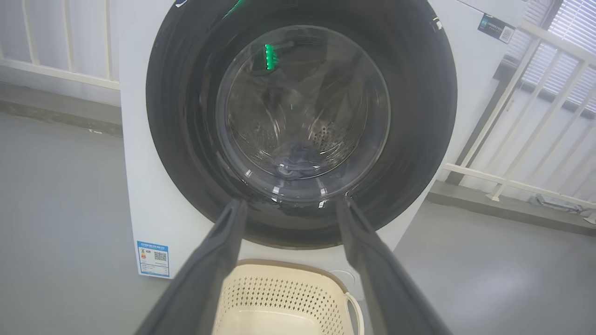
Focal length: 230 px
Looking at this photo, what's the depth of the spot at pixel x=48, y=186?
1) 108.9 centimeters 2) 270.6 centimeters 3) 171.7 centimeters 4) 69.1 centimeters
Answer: 4)
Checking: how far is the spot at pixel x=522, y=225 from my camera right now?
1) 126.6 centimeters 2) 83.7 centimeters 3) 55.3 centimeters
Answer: 1)
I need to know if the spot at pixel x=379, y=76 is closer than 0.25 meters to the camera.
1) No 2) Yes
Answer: 1)
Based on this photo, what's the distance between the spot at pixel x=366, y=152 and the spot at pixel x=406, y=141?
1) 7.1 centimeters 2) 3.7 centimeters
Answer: 1)
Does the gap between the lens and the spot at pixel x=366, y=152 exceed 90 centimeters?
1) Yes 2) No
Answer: 2)
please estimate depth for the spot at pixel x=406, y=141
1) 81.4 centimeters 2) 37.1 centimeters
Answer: 2)
